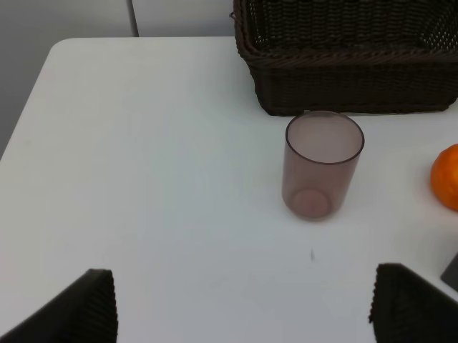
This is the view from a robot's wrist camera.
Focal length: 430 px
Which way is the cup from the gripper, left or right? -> right
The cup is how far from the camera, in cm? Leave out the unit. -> 36.4
